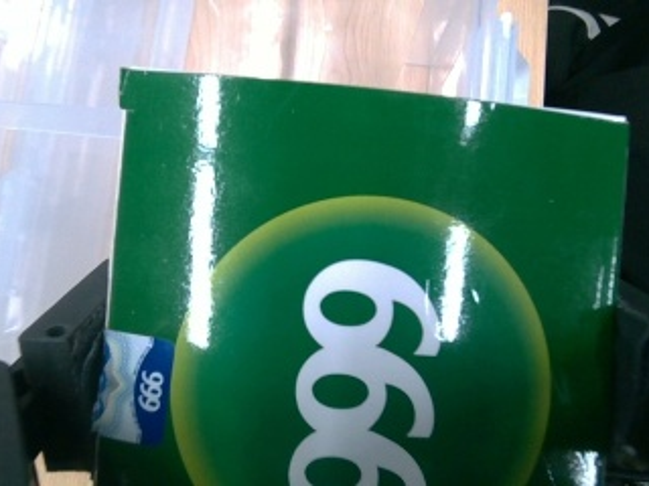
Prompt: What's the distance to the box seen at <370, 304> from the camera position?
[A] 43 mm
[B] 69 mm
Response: [B] 69 mm

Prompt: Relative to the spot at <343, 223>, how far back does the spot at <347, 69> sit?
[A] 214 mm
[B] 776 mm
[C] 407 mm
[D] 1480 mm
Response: [A] 214 mm

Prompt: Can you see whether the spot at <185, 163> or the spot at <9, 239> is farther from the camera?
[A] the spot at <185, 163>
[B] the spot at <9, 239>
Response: [B] the spot at <9, 239>

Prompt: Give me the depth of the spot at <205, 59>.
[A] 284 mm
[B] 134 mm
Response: [A] 284 mm

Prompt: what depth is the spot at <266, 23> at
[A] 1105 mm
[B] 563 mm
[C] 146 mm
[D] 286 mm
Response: [D] 286 mm

